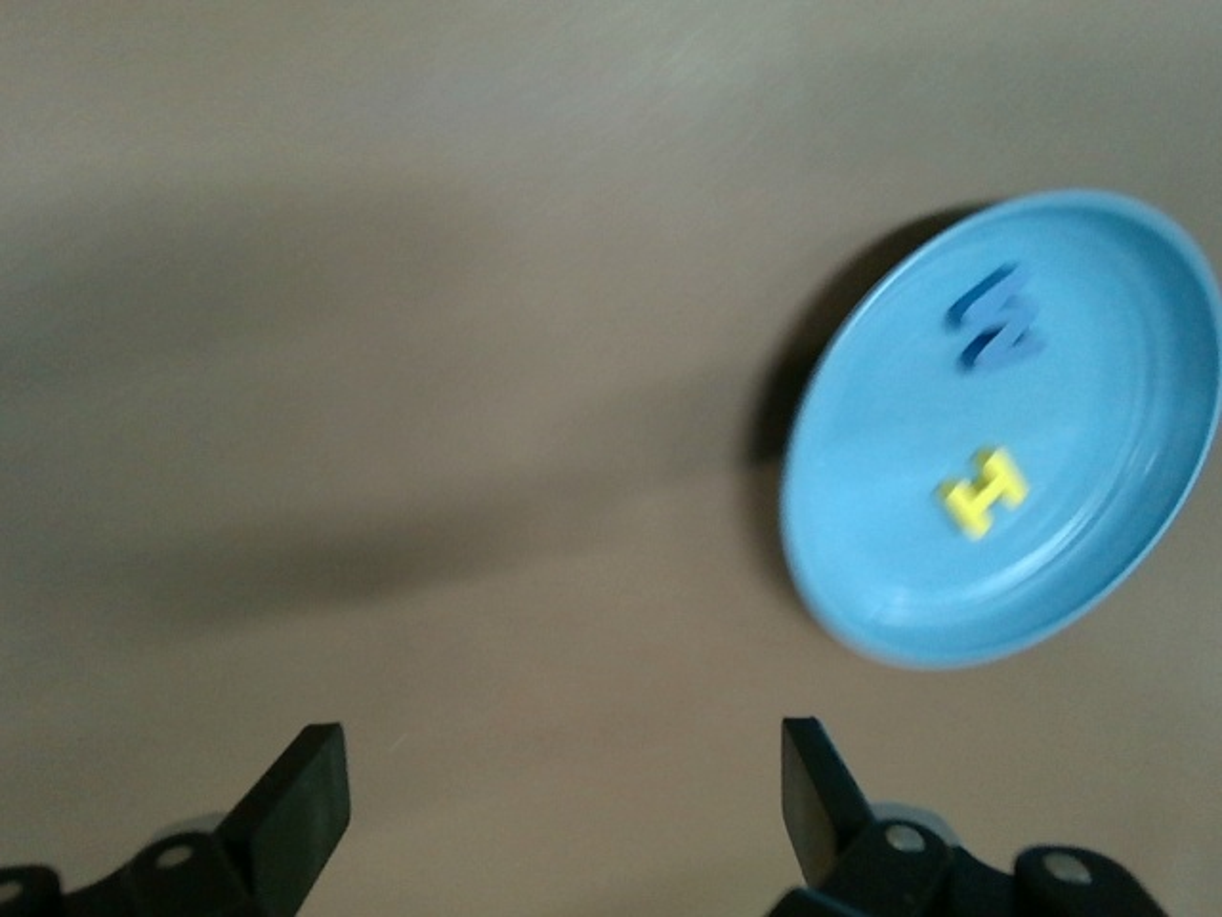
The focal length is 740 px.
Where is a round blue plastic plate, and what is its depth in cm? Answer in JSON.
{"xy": [1070, 593], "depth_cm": 33.5}
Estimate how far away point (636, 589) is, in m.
0.31
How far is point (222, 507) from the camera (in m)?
0.26
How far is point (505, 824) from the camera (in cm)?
33.7
